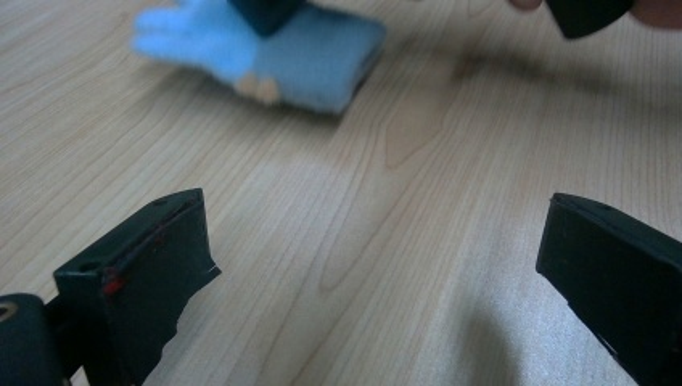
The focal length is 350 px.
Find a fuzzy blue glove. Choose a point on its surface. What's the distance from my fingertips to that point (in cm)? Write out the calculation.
Where the fingertips would meet: pixel (370, 216), depth ≈ 11.4 cm
Fuzzy blue glove: pixel (301, 68), depth ≈ 15.5 cm
Forward = object depth − fingertip depth = 15.5 − 11.4 = 4.1 cm
Right of the fingertips ≈ -2.7 cm
Down from the fingertips ≈ -6.3 cm
Distance = √(forward² + right² + down²) = √(4.1² + (-2.7)² + (-6.3)²) = 8.0 cm
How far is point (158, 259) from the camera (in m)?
0.071
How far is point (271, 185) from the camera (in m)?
0.147
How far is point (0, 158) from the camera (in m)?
0.169
